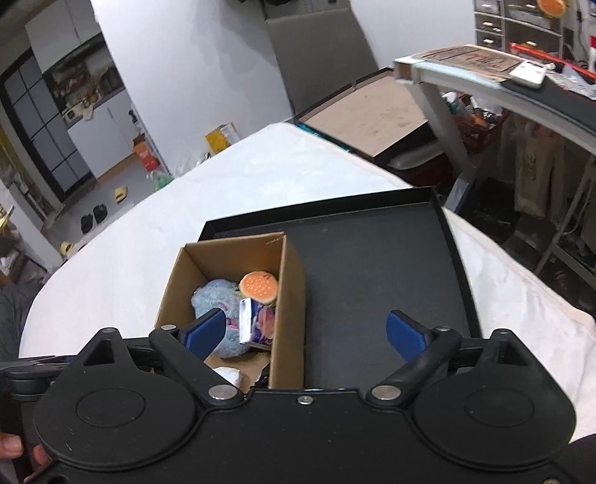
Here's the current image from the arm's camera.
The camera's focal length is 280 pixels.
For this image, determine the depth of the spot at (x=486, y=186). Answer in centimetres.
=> 65.0cm.
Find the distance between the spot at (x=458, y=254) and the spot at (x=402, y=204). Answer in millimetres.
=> 137mm.
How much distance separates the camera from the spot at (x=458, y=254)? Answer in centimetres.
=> 31.5cm.
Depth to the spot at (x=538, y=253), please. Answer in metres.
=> 0.657m.
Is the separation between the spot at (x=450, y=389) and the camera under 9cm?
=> Yes.
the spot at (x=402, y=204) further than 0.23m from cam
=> Yes.
